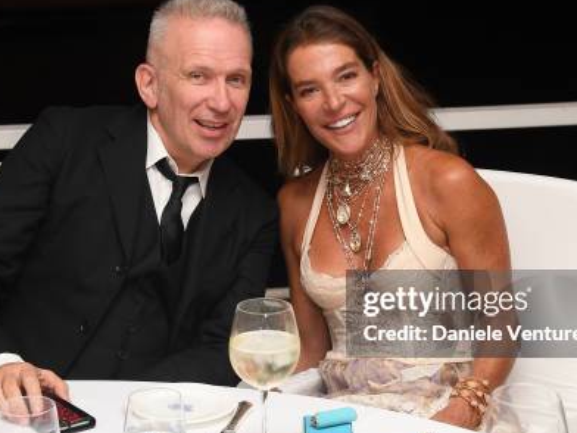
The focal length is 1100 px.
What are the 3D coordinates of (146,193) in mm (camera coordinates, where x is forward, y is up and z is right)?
(2363, 49, -305)

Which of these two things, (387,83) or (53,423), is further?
(387,83)

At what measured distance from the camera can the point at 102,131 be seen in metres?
2.41

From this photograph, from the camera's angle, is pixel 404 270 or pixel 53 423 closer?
pixel 53 423

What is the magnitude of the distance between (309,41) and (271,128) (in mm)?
293

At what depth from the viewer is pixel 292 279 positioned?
2.55 metres

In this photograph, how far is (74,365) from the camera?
238 centimetres

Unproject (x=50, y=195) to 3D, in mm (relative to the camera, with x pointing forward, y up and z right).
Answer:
(2382, 46, -515)

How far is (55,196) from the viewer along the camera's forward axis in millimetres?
2373

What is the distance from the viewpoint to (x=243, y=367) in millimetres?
1493

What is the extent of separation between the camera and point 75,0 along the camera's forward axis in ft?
21.0

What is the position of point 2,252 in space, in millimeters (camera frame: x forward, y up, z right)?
(2332, -77, -607)

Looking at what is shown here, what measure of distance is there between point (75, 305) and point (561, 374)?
1.03 meters

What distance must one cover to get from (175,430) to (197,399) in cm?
20

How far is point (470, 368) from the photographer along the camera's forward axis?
2383 millimetres

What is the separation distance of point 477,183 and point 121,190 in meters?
0.76

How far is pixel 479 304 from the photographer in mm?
2400

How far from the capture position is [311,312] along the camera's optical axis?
2.55 m

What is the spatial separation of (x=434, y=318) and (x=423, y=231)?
7.7 inches

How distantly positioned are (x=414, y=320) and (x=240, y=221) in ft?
1.46
